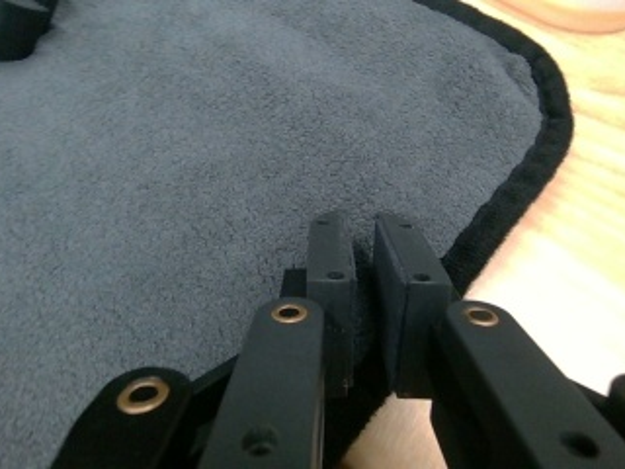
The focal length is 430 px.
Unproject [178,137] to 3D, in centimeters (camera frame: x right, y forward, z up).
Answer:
(-3.6, 11.7, 2.6)

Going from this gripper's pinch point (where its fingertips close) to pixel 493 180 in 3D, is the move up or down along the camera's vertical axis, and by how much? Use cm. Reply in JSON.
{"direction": "up", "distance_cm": 2.0}

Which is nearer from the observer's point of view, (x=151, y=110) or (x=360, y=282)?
(x=360, y=282)

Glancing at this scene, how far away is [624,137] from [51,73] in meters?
0.191

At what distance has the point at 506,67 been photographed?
0.136 m

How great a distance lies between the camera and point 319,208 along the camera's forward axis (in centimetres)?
10.4

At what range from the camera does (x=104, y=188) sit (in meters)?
0.107

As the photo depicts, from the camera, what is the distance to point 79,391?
0.084 m

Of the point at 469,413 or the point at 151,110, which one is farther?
the point at 151,110

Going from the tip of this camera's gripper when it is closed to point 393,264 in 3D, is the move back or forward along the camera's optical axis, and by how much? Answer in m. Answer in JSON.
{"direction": "back", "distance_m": 0.036}

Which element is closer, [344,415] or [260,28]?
[344,415]

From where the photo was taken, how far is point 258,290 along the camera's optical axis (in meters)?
0.095

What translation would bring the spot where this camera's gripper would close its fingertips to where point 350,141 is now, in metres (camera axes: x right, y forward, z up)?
(-0.002, 0.002, 0.031)

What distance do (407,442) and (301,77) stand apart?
0.342 ft

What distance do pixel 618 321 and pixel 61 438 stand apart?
0.439 ft

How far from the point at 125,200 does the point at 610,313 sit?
5.14 inches

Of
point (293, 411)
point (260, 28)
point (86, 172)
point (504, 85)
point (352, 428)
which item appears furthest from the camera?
point (260, 28)

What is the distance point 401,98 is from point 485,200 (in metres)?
0.041

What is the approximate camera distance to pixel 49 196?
0.107m

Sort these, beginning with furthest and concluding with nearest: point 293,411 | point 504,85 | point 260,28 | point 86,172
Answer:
point 260,28, point 504,85, point 86,172, point 293,411

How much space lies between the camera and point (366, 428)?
91 mm

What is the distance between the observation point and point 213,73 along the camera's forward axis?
0.132 m

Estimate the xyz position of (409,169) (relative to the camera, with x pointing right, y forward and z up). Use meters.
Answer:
(0.025, 0.109, 0.017)

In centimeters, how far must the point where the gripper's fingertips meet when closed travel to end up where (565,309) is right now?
5.8

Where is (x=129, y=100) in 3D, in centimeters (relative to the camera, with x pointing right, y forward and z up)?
(-5.4, 12.7, 4.0)

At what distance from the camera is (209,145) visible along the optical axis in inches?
4.50

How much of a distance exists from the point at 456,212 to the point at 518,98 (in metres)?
0.052
